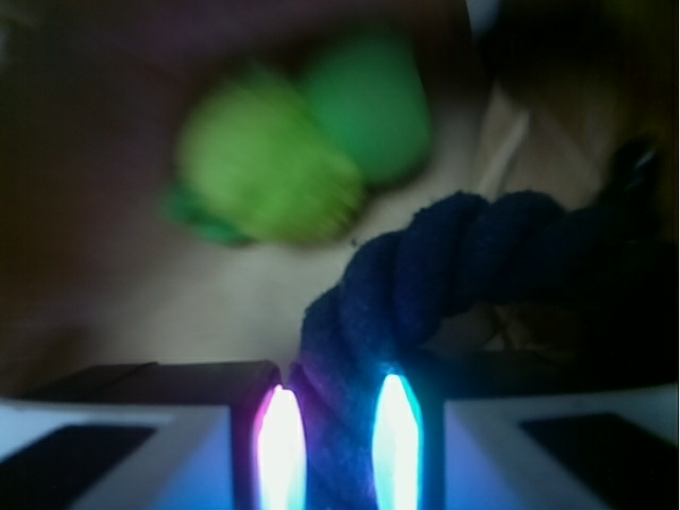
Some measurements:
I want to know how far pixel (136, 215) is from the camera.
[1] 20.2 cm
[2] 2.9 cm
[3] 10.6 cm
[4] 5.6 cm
[3] 10.6 cm
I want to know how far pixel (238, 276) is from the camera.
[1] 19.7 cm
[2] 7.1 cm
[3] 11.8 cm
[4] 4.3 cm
[3] 11.8 cm
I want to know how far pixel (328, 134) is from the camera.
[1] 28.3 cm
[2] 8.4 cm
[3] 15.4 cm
[2] 8.4 cm
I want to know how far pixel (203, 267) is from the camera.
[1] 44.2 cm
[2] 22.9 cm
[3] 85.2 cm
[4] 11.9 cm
[4] 11.9 cm
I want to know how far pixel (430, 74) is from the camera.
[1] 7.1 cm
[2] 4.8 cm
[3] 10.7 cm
[3] 10.7 cm
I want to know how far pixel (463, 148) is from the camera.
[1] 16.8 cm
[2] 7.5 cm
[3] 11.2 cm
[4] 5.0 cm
[3] 11.2 cm
